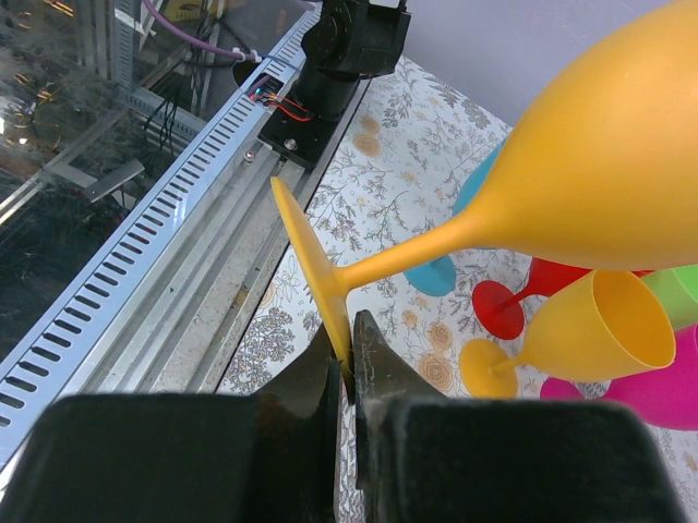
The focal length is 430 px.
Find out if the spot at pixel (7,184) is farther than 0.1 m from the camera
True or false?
True.
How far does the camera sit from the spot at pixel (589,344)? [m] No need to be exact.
0.31 m.
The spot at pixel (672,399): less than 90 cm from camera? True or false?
True.
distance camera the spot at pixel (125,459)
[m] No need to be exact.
0.03 m.
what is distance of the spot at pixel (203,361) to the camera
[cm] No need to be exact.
33 cm.
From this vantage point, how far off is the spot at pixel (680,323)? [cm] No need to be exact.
38 cm.
